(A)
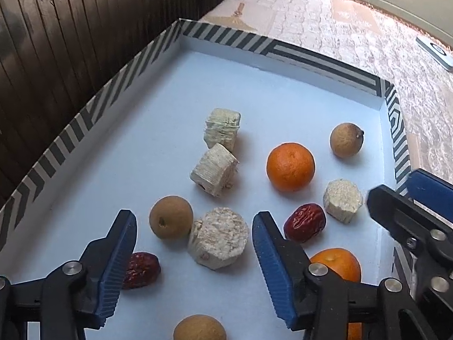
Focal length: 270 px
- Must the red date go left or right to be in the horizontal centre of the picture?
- Right
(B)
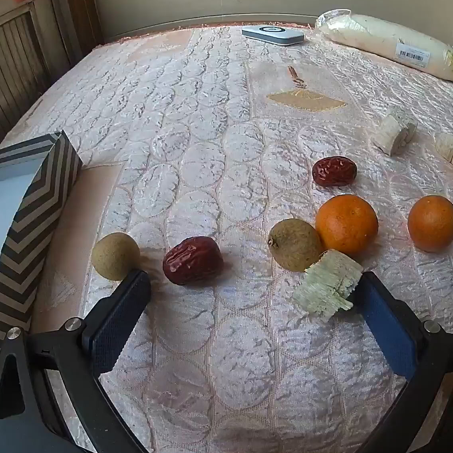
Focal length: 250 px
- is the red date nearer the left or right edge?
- Right
